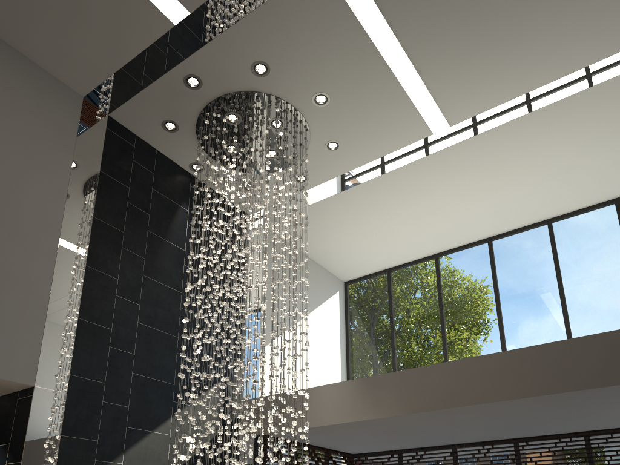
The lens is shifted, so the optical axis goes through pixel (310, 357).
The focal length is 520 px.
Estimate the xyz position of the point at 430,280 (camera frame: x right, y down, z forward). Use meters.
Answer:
(1.97, -1.27, 8.54)

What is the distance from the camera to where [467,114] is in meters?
5.72

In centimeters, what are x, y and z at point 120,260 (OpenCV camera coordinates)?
(-198, -102, 548)

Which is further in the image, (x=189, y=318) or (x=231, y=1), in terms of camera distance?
(x=189, y=318)

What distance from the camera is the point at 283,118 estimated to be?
18.9 ft

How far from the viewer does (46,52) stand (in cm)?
497

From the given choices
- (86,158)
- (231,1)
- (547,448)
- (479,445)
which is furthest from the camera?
(479,445)

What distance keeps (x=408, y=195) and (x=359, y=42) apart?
8.15 feet

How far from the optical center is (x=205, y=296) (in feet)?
21.1

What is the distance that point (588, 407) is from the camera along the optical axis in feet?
17.5

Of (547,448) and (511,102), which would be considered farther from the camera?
(547,448)

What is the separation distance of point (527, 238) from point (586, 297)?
4.23 ft

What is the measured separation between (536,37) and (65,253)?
4.84 meters

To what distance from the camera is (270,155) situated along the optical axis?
6.34 meters

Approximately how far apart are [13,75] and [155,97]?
1309 millimetres

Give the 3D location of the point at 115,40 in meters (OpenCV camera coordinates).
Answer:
(-1.81, -2.94, 4.85)

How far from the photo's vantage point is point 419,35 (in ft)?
15.8

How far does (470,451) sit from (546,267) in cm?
286

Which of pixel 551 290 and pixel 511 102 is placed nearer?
pixel 511 102

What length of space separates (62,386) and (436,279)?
590 cm

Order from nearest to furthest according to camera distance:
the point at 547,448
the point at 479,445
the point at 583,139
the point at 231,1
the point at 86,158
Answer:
the point at 231,1
the point at 86,158
the point at 583,139
the point at 547,448
the point at 479,445

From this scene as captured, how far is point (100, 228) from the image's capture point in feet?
17.5

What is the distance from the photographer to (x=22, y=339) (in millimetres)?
4468
